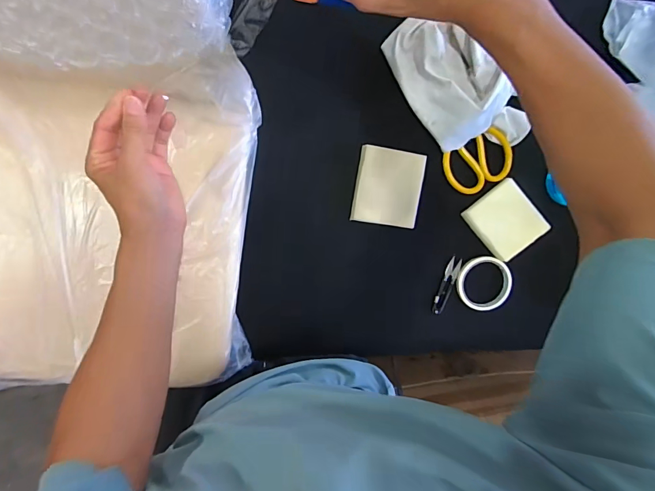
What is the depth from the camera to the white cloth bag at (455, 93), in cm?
61.0
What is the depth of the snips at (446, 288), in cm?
68.0
